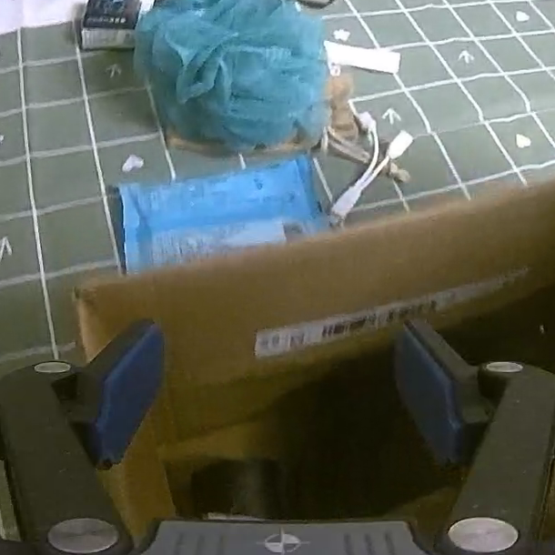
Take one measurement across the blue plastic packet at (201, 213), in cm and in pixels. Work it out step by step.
Physical size ~ 12.5 cm
Edges: (123, 229), (315, 191)
Size in the image = sqrt((315 - 123)**2 + (229 - 191)**2) = 196 px
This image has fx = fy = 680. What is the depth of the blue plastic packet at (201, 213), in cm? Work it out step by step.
Depth = focal length * physical size / size in the image = 680 * 12.5 / 196 = 43.4 cm
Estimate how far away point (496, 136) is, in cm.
50.1
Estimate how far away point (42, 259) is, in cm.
40.0
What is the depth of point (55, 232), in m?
0.413
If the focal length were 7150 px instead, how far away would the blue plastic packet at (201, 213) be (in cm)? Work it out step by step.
Depth = focal length * physical size / size in the image = 7150 * 12.5 / 196 = 456.0 cm
